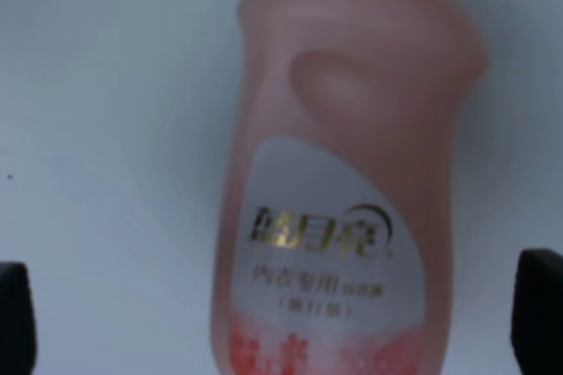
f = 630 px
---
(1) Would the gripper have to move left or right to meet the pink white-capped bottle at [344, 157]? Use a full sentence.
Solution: To reach the pink white-capped bottle at [344, 157], the hand has to go right.
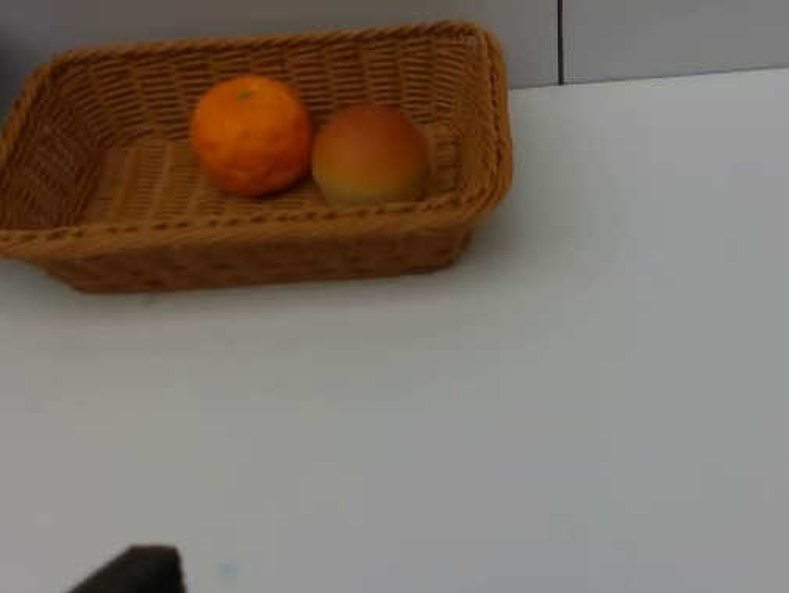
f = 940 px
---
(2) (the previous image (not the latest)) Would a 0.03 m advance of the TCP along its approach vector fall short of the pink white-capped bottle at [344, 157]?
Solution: No.
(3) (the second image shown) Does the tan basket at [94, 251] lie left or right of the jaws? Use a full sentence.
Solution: To grasp the tan basket at [94, 251], the jaws have to slide left.
